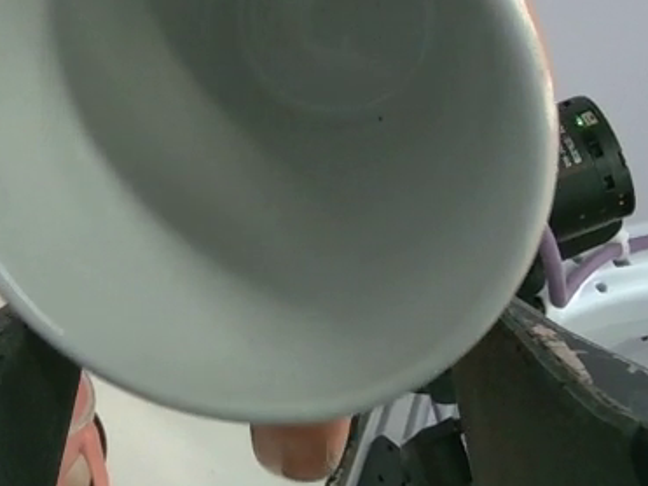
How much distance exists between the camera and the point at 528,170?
8.6cm

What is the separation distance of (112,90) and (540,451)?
85 millimetres

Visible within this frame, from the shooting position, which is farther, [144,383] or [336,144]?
[336,144]

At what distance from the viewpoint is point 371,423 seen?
29.34 inches

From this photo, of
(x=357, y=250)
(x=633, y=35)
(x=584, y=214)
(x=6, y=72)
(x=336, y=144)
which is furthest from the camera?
(x=633, y=35)

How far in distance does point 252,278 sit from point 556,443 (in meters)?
0.052

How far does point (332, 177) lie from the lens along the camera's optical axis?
0.460ft

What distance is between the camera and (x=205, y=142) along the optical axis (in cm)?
13.7

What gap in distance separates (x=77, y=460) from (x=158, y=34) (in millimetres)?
390

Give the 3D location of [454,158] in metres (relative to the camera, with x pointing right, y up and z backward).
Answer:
(0.019, 0.013, -0.112)

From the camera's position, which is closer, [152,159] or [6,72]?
[6,72]

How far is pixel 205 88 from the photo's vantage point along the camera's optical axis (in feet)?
0.461

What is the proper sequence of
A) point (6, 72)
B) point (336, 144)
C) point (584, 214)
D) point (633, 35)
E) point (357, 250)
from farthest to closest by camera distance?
point (633, 35) → point (584, 214) → point (336, 144) → point (357, 250) → point (6, 72)

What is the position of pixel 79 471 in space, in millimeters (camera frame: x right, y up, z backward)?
(-151, -140, -463)

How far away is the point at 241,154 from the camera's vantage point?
0.463 feet

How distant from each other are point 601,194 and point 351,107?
0.195m

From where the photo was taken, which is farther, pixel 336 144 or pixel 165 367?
pixel 336 144

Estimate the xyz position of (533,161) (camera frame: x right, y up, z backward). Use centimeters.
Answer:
(2.3, 0.9, -8.5)

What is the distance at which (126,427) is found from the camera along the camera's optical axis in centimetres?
58.3

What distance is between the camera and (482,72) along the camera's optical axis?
91mm

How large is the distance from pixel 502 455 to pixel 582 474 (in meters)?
0.029

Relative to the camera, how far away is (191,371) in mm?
107
